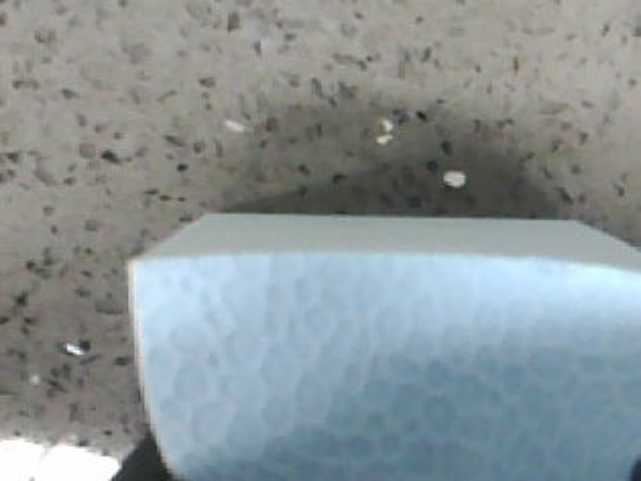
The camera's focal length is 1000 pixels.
Depth estimate for the point at (239, 107), please.
1) 0.75 m 2) 0.16 m 3) 0.35 m 4) 1.61 m
Answer: 2
Depth estimate for the point at (418, 290), please.
1) 0.19 m 2) 0.10 m 3) 0.06 m
Answer: 2
Depth estimate for the point at (41, 304), please.
1) 0.16 m 2) 0.10 m 3) 0.27 m
Answer: 1
